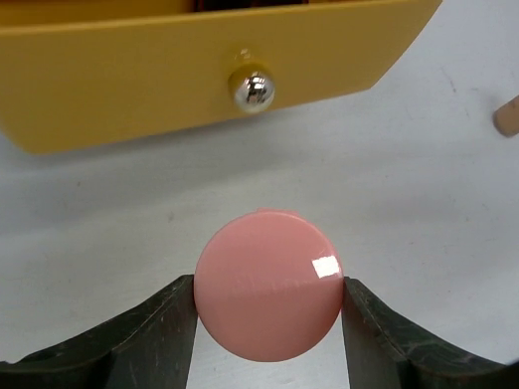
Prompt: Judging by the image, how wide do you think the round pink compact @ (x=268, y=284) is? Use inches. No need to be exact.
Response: Looks like 2 inches.

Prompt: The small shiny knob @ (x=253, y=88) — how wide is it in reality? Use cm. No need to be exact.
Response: My estimate is 2 centimetres.

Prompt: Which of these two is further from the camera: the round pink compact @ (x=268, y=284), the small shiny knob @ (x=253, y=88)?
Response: The small shiny knob is further.

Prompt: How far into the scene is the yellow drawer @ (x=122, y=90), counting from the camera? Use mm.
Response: That's 170 millimetres.

